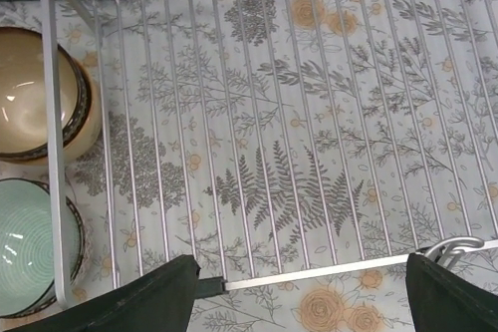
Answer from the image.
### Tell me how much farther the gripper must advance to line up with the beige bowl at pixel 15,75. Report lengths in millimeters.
243mm

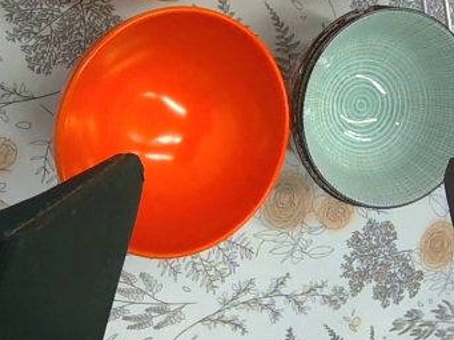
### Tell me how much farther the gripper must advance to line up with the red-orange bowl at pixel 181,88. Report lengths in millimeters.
90mm

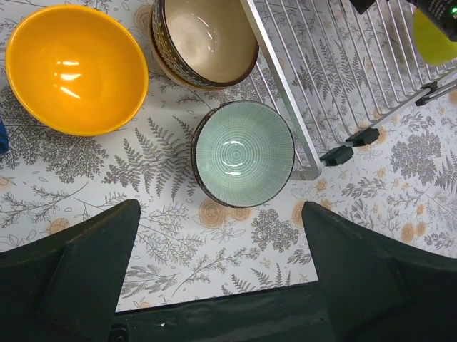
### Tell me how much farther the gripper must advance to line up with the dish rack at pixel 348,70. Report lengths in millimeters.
331mm

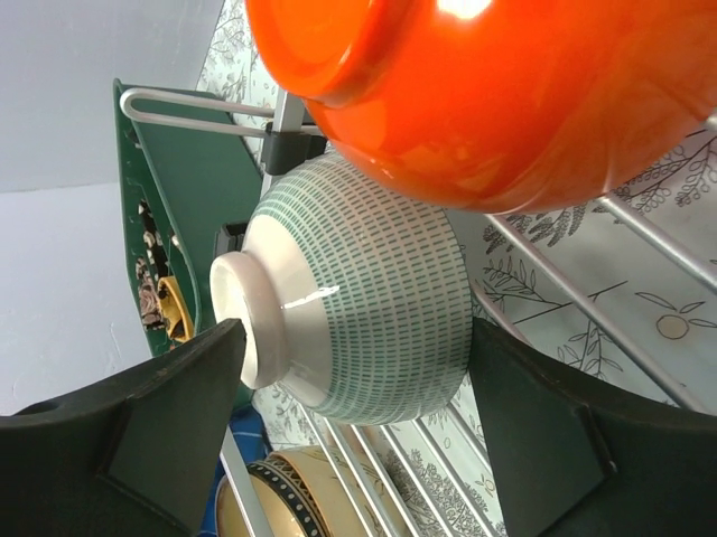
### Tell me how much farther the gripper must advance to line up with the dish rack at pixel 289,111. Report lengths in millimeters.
76mm

